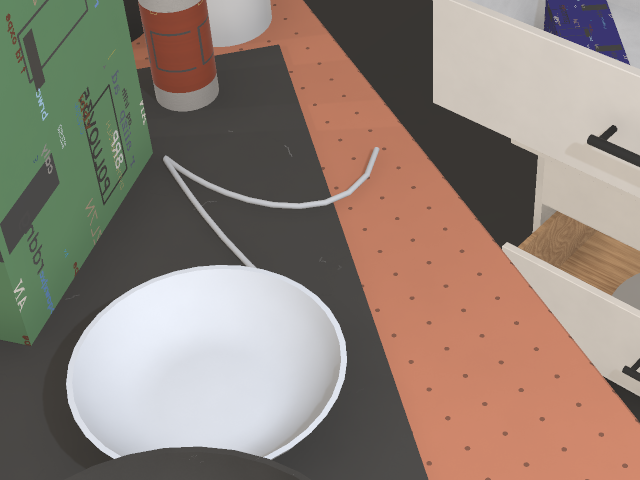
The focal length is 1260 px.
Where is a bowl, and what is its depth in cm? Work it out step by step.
Pixel: (207, 364)
Endpoints: (70, 361), (346, 363)
Size in the image = sqrt((346 - 70)^2 + (363 - 361)^2) = 276 px
Physical size ≈ 14.0 cm
Depth = focal length * physical size / size in the image = 1260 * 14.0 / 276 = 63.9 cm
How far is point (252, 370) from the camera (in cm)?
66.1
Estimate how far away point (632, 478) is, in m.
0.604
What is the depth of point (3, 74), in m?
0.616
